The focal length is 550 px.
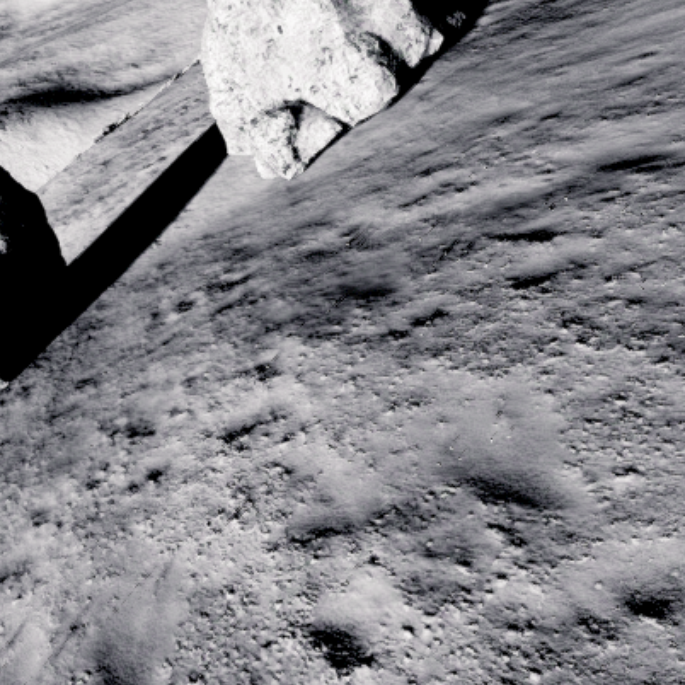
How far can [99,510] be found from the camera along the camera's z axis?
7263mm

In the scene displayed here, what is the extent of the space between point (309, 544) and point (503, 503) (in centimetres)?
186

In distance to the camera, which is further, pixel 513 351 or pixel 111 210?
pixel 111 210

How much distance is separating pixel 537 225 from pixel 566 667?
5835 mm

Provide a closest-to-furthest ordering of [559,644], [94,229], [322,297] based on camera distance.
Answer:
[559,644]
[322,297]
[94,229]

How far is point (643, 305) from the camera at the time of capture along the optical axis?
5.95 metres

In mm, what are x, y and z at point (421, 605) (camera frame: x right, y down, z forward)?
(633, 2122, 4191)

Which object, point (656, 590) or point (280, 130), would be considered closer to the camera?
point (656, 590)

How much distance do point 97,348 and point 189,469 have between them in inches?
281

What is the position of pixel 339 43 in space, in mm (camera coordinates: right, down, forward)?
(-122, -7528, 15014)

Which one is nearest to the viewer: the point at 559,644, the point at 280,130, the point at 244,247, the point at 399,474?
the point at 559,644

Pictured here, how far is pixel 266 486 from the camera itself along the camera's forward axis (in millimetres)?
5984

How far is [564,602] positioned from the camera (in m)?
3.87

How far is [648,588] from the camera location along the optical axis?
3762mm

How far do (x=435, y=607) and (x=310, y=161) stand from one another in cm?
1384

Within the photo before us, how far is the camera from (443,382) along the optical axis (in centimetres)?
610

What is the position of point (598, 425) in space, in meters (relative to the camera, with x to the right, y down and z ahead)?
(2.29, 0.77, 4.97)

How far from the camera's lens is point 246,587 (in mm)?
5105

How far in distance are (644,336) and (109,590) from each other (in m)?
6.40

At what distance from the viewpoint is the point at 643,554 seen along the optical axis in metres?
3.96

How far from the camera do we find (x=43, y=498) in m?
8.26

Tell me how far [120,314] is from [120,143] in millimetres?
30080

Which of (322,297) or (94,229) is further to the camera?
(94,229)
